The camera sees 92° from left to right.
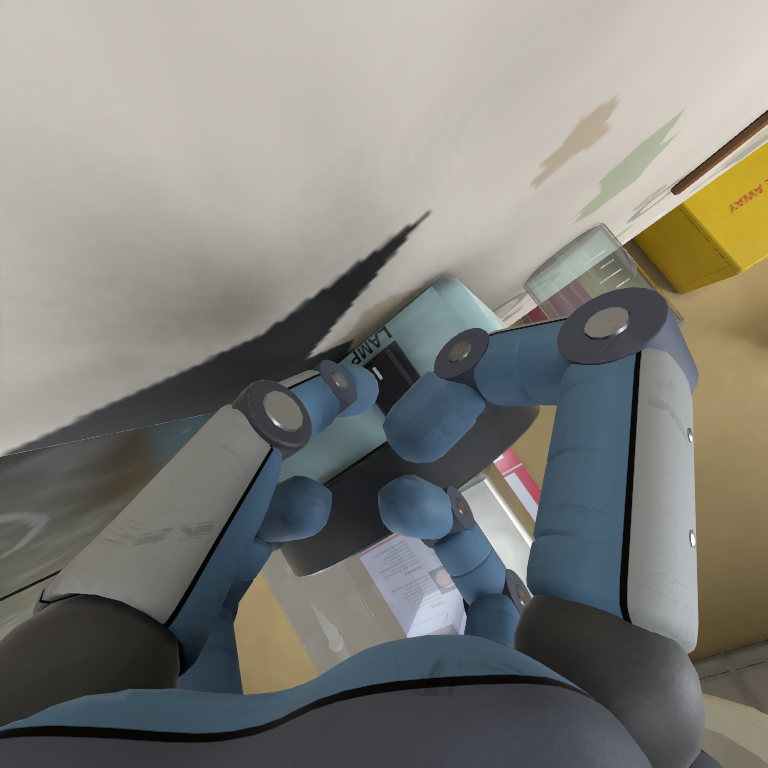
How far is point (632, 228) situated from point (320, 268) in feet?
1.57

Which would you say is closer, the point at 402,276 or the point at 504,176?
the point at 504,176

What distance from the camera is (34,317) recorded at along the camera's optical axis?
0.198ft

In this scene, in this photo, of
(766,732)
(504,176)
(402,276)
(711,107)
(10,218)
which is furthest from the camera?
(766,732)

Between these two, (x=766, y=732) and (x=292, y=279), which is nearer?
(x=292, y=279)

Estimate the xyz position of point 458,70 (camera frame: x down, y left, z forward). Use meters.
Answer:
(-0.057, -0.014, 0.067)

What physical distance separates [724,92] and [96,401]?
0.29m

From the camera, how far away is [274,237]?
0.255ft

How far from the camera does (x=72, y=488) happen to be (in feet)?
0.43

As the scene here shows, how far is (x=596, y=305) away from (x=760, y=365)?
6.423 ft

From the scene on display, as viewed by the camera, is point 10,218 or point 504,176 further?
point 504,176

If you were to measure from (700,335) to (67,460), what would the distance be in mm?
1949

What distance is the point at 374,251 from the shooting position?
0.11 m

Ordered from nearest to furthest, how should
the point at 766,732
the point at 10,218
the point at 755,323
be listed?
the point at 10,218, the point at 766,732, the point at 755,323

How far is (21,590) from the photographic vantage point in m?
0.22

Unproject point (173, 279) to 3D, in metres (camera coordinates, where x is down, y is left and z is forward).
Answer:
(-0.020, 0.041, 0.071)

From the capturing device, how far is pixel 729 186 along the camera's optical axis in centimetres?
104.3

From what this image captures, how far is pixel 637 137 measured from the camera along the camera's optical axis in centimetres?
15.9

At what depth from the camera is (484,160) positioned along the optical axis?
10.1cm

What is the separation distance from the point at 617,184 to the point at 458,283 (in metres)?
0.13

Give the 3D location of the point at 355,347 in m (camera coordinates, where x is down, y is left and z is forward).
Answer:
(-0.018, 0.014, 0.181)

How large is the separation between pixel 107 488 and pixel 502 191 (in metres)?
0.19

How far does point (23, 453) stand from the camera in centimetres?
9.4
